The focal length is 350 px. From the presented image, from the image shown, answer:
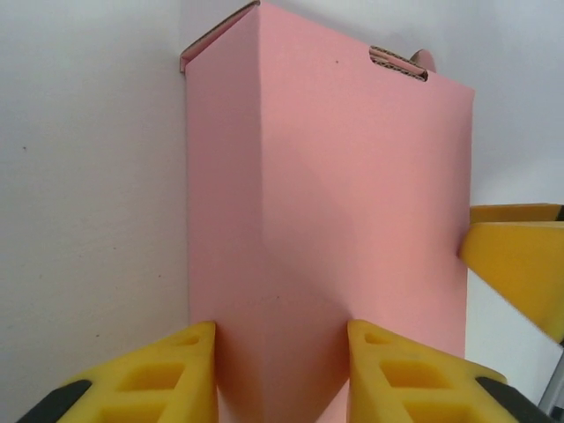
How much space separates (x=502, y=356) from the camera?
0.910ft

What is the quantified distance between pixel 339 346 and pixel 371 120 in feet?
0.205

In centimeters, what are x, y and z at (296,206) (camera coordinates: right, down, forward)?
(0.4, -0.1, 8.1)

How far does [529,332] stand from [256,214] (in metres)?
0.357

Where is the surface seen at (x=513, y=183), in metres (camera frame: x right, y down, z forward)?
(0.185, -0.022, 0.270)

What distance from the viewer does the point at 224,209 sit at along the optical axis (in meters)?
0.086

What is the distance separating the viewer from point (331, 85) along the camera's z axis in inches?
3.44

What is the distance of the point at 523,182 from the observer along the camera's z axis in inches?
11.24

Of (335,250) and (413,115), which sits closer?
(335,250)

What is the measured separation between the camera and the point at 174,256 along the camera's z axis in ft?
0.326

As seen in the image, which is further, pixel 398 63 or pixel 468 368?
pixel 398 63

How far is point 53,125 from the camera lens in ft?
0.261

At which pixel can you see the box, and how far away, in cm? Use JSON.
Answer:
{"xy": [326, 203], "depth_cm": 8.7}

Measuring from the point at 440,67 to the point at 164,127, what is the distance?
0.163 m

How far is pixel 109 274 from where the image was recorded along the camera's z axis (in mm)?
89

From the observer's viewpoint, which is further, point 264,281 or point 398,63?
point 398,63

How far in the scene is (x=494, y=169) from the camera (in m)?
0.246

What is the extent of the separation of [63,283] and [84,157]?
0.101 ft
